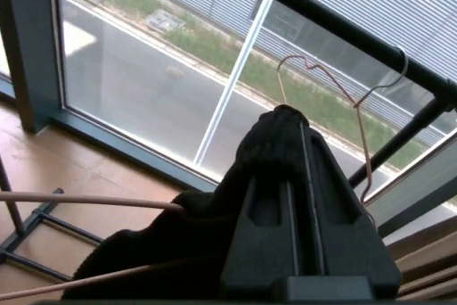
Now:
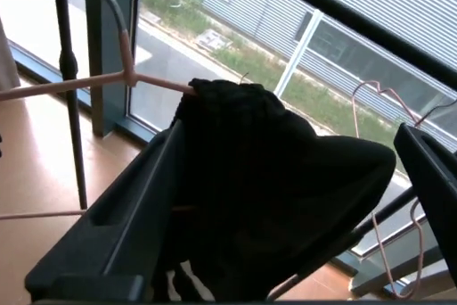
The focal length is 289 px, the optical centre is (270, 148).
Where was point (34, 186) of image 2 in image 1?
out of view
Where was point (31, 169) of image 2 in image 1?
out of view
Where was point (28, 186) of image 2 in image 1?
out of view
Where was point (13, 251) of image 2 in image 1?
out of view
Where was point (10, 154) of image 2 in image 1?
out of view
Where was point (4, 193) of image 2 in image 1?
out of view
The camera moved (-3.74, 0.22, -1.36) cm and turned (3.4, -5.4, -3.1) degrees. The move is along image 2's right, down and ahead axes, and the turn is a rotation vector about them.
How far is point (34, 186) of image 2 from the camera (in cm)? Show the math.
Match in image 1: out of view, so can't triangulate
Depth by eye ≈ 83.9 cm
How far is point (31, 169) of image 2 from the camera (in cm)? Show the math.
Match in image 1: out of view, so can't triangulate
Depth by eye ≈ 85.9 cm
